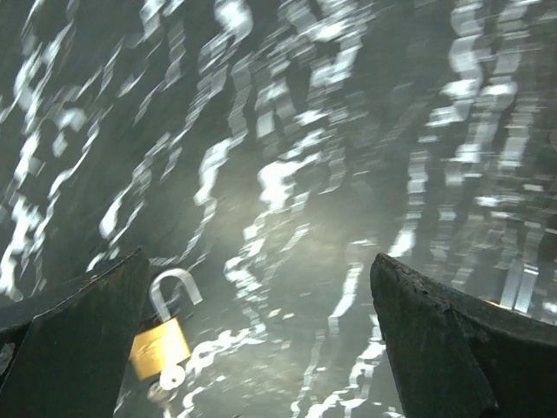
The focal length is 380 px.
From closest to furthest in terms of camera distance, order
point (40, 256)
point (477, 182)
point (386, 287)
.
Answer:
point (386, 287) < point (40, 256) < point (477, 182)

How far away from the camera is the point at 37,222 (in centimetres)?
26.0

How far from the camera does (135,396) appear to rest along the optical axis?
27.1 cm

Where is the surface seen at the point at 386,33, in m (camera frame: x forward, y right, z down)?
(0.342, 0.097, -0.157)

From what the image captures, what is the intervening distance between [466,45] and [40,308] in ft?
1.329

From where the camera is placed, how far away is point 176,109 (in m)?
0.290

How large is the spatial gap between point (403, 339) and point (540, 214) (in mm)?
341

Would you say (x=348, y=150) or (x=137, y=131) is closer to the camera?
(x=137, y=131)

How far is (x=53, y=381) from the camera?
3.18 inches

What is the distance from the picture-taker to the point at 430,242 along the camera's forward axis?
0.342 m

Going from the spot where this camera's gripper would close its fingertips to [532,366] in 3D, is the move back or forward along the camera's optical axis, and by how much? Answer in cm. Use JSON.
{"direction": "back", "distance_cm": 8.8}

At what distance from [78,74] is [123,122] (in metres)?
0.047

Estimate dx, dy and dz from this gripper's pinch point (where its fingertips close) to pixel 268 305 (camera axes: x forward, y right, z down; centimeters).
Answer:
(15.2, 0.0, 5.8)

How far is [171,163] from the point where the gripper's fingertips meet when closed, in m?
0.165

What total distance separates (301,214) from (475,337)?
0.237 metres

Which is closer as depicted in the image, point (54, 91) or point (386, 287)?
point (386, 287)

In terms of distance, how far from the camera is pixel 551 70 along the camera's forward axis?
0.389 meters

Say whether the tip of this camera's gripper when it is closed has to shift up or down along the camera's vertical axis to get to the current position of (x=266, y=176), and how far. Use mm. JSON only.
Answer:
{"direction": "up", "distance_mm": 45}

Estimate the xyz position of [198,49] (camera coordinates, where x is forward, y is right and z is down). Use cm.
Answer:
(29.7, -6.3, -12.7)

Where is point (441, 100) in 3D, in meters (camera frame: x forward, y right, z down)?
(0.353, 0.150, -0.100)

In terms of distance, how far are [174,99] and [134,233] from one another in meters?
0.108

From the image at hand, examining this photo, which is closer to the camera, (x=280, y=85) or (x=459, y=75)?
(x=280, y=85)

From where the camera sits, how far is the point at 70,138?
0.882ft

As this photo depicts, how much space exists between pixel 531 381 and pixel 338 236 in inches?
10.16

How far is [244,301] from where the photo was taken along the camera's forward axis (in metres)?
0.296

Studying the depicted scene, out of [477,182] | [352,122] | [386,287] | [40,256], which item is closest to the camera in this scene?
[386,287]

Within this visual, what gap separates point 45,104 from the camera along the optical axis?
265mm
